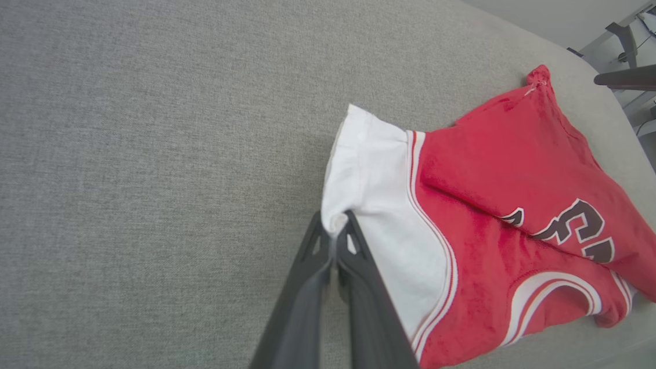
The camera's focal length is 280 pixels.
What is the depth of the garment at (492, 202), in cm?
24.3
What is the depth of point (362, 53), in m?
0.256
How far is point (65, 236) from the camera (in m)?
0.143
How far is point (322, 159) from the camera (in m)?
0.206
